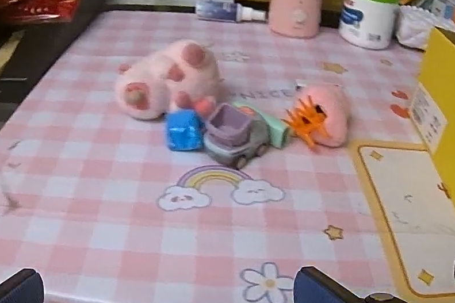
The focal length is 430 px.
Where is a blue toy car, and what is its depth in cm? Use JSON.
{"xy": [184, 131], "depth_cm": 39.6}
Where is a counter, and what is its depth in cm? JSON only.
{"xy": [111, 222], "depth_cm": 33.4}
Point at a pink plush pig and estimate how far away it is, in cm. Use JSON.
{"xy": [169, 81], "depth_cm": 41.8}
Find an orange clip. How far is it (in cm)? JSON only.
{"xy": [306, 122], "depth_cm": 40.0}
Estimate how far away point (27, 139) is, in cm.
42.2
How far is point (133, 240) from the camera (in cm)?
31.9
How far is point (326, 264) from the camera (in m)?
0.300
